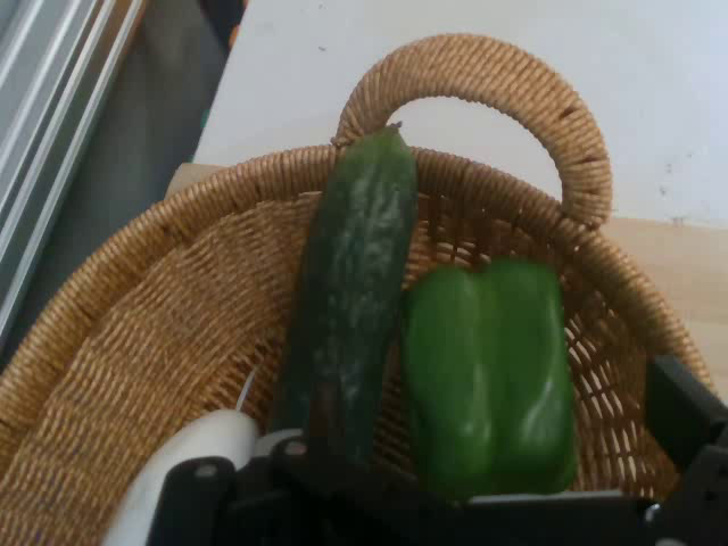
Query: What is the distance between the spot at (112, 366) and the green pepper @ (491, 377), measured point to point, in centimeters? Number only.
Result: 16.1
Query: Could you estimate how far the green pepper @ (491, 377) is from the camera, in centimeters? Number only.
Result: 24.3
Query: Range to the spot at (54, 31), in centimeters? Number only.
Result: 40.0
